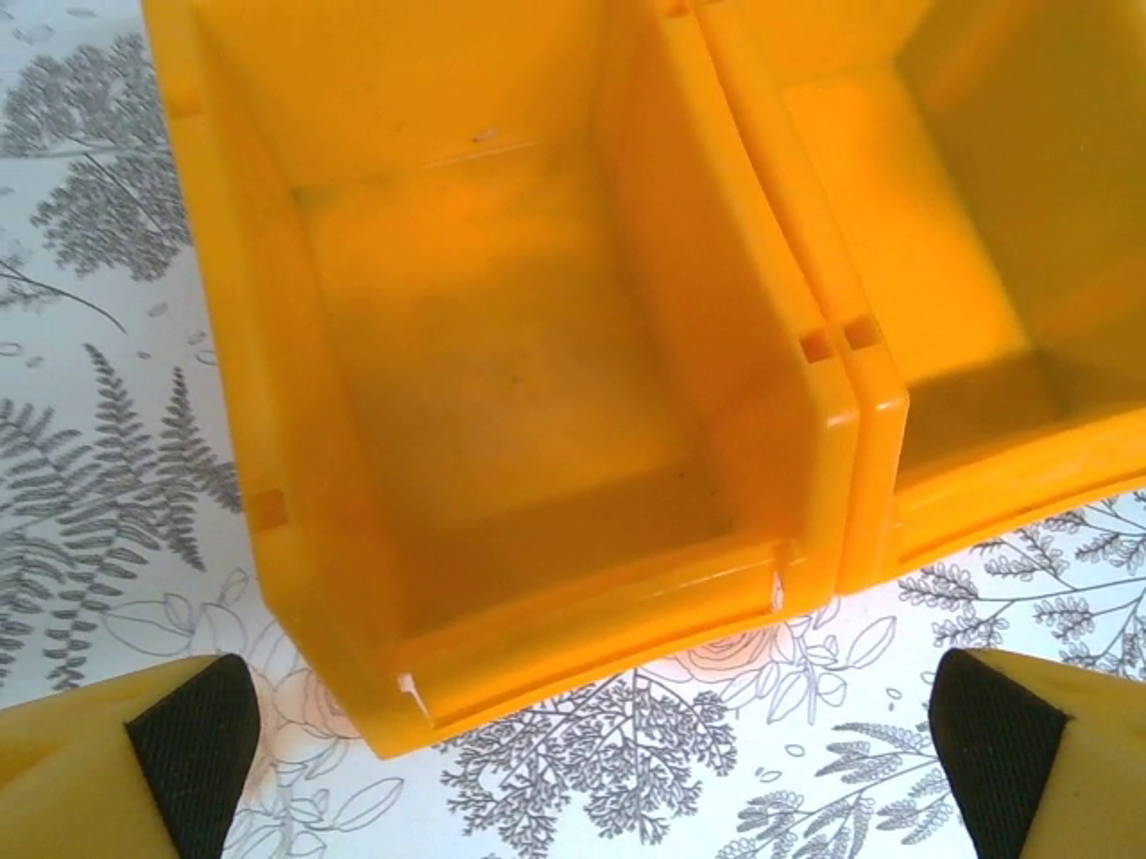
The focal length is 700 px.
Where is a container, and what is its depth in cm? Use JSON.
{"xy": [539, 376], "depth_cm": 21.7}
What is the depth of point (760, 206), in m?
0.152
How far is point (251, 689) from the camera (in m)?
0.094
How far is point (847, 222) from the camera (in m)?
0.239
